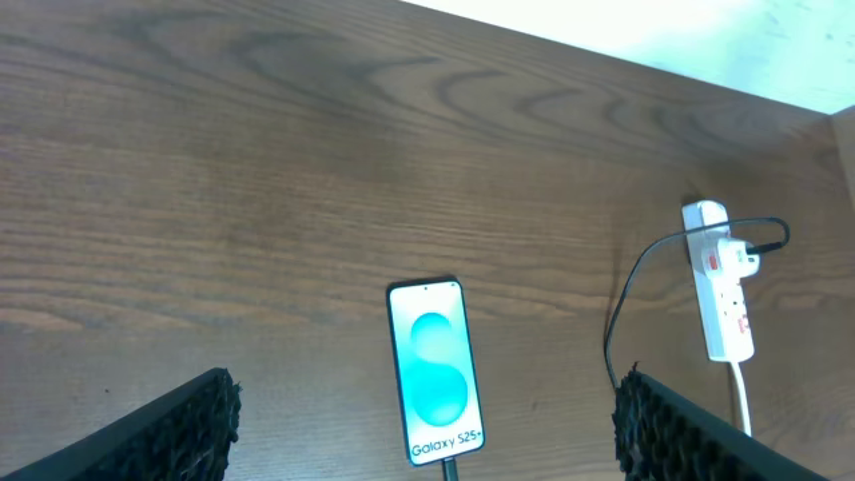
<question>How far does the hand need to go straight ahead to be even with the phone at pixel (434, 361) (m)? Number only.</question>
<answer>0.240</answer>
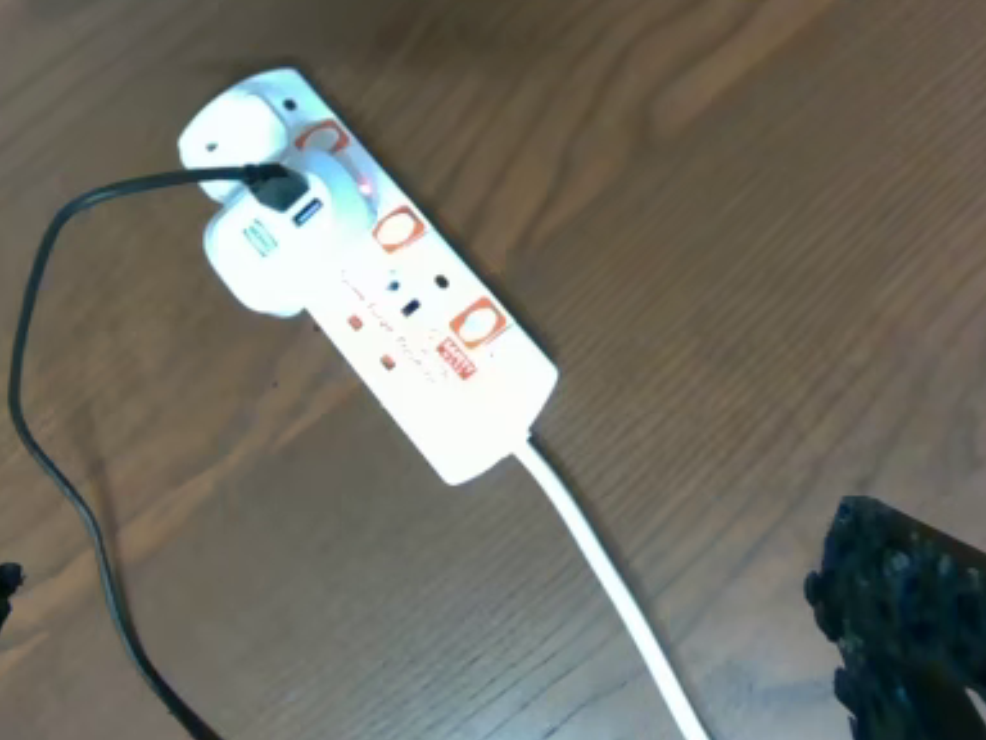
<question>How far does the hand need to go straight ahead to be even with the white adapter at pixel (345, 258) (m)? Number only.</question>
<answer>0.258</answer>
